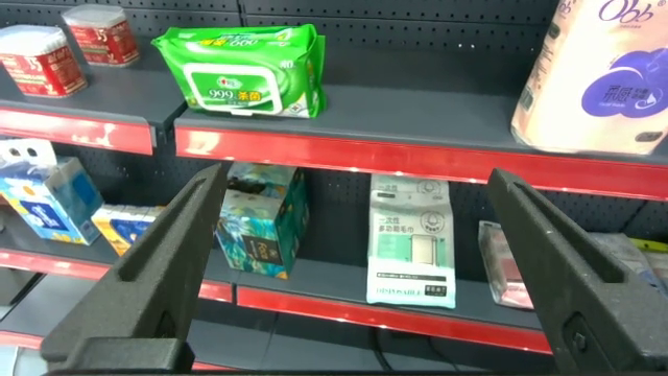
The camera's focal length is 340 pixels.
Input: If image x increased to the left instead, would the x of the green packet at pixel x=246, y=69 minus the x of the pale pink pack be positive or negative?
Output: Positive.
Input: After an up-down flip of the picture, where would the green packet at pixel x=246, y=69 sit relative to the pale pink pack: right or left?
Output: Left.
